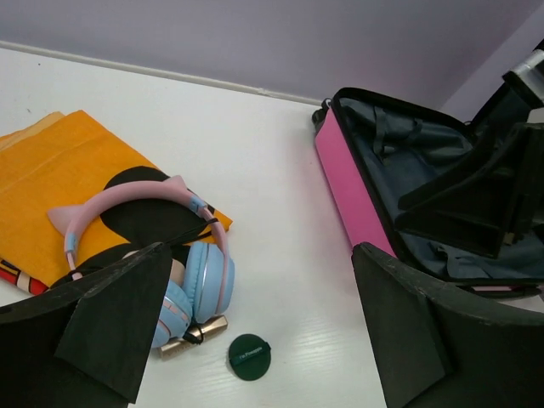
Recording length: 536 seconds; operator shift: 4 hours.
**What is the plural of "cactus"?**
The plural of "cactus" is "cacti" or "cactuses".

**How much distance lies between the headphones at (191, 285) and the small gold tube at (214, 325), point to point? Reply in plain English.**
Roughly 3 inches.

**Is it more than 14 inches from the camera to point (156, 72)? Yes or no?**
Yes

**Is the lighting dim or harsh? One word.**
Dim

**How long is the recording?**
The recording is 536 seconds long.

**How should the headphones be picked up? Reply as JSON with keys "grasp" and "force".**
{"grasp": "by the headband", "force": "gentle"}

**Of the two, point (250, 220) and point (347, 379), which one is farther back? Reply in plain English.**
Point (250, 220) lies farther out.

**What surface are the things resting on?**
They are resting on a plain white surface.

